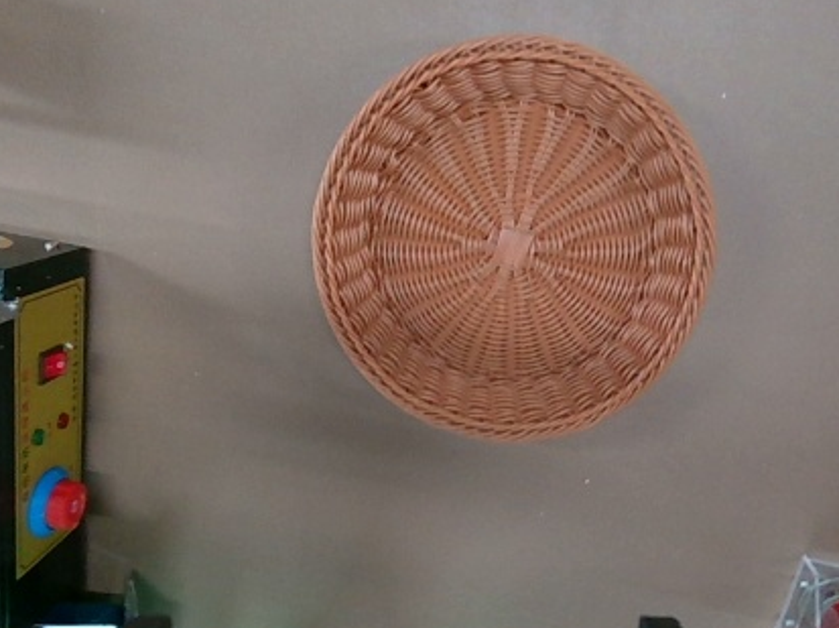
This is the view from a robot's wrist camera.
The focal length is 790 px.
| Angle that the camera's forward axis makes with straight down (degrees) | 14° |
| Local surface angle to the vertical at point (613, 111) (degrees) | 35° |
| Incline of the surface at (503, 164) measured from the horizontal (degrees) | 1° |
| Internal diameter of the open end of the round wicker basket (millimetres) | 275 mm |
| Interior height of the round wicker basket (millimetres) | 45 mm |
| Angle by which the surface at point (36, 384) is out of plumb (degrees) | 1° |
